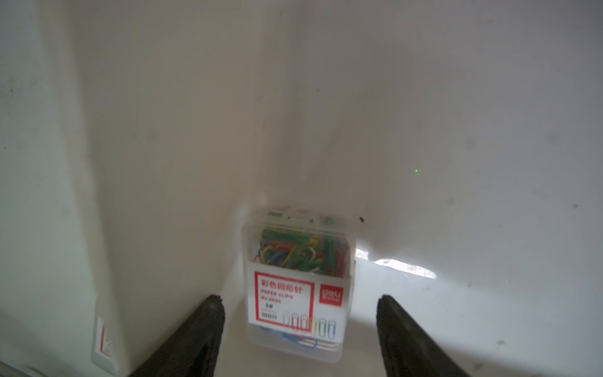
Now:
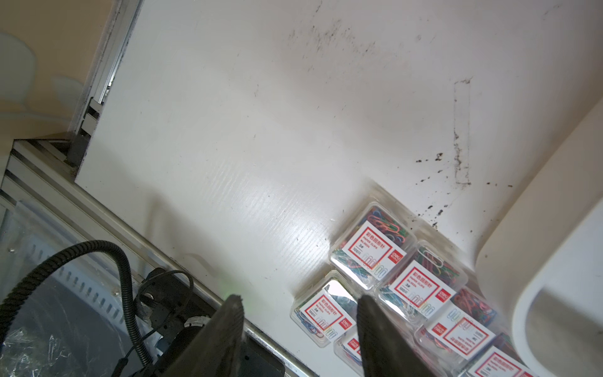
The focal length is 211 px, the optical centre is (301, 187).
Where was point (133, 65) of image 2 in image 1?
out of view
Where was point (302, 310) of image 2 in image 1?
out of view
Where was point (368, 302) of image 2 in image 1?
on the gripper
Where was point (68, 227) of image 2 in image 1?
out of view
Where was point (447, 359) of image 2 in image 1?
out of view
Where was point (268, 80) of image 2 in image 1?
out of view
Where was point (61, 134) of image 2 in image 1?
out of view
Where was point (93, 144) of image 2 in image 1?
out of view
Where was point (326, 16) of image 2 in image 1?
out of view
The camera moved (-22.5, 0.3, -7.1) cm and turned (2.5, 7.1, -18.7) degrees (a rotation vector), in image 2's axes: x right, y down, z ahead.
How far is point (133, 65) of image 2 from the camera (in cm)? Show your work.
In image 1: out of view, so can't triangulate
Depth ≈ 21.7 cm
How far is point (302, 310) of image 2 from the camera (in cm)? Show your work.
In image 1: out of view, so can't triangulate
Depth ≈ 21.4 cm
